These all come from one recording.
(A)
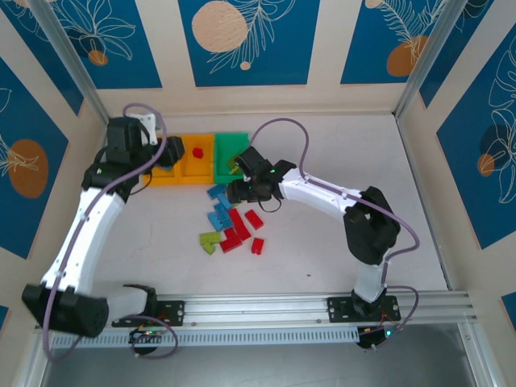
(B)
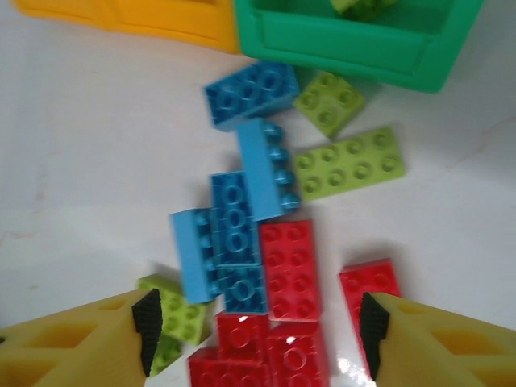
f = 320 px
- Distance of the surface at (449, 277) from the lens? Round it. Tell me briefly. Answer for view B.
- Close to 19 cm.
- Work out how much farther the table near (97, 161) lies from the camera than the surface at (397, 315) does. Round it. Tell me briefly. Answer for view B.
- 22 cm, approximately.
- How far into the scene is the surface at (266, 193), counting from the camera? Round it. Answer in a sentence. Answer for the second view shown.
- I'd estimate 20 cm.
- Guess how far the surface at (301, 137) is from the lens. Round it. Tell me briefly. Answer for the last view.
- 22 cm.
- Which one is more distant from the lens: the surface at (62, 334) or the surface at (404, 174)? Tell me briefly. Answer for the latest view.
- Farther: the surface at (404, 174)
